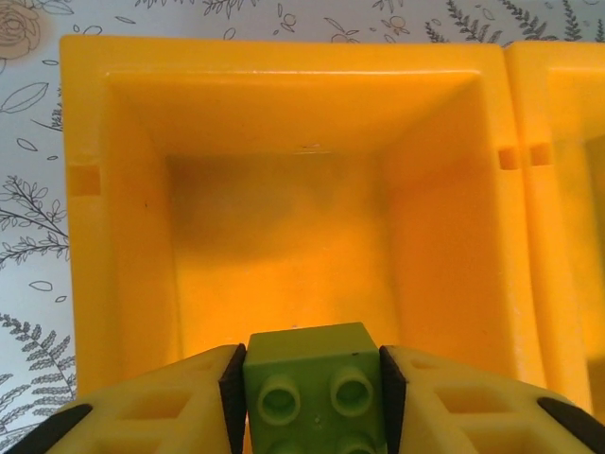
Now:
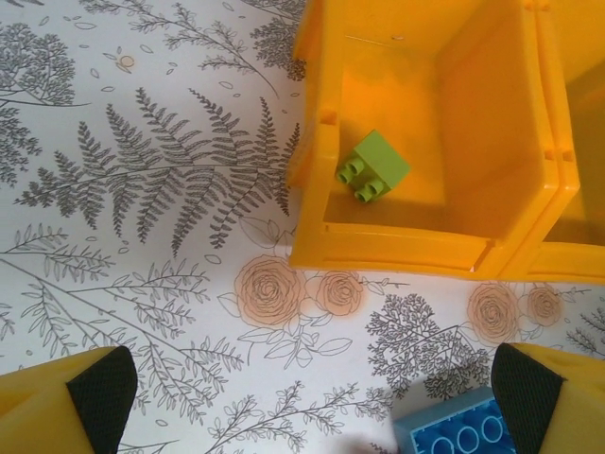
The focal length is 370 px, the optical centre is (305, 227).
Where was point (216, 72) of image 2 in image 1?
[21, 267]
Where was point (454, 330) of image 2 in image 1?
out of view
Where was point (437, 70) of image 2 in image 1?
[380, 174]
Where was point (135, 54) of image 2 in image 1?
out of view
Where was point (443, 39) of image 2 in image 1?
[382, 139]
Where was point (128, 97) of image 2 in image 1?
out of view
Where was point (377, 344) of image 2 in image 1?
out of view
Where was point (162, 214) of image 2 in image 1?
out of view
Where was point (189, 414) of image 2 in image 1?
out of view
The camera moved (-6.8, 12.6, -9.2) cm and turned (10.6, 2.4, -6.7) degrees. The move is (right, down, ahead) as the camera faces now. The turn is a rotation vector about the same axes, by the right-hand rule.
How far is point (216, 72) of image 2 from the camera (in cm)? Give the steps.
Same point in image 1: (21, 267)
Lens distortion: small
With the camera's turn undone = (21, 267) rotated by (-10.6, -2.4, 6.7) degrees = (-21, 304)
Parallax in x = -21 − 216 = -237 px
Pixels from centre = -21 − 305 = -326 px
Depth = (focal length × move right − pixels from centre × move ahead) ÷ parallax = (370 × (-6.8) − (-326) × (-9.2)) ÷ (-237) = (-2516 − 2999.2) ÷ (-237) = -5515.2 ÷ (-237) = 23.3 cm
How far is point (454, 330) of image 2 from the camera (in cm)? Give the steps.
Same point in image 1: out of view, so can't triangulate
Depth ≈ 22.9 cm
